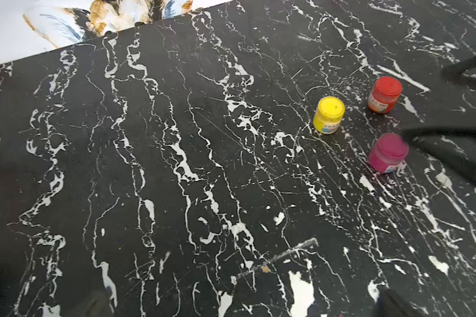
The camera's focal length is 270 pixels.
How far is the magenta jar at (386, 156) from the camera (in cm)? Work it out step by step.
Actual size ~ 4.5 cm
Edge pixels: (379, 172), (398, 135)
Apparent size = sqrt((398 - 379)**2 + (172 - 135)**2) = 42 px
Depth = focal length * actual size / apparent size = 270 * 4.5 / 42 = 28.9 cm
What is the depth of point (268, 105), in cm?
38.3
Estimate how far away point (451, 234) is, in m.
0.286
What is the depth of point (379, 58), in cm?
43.1
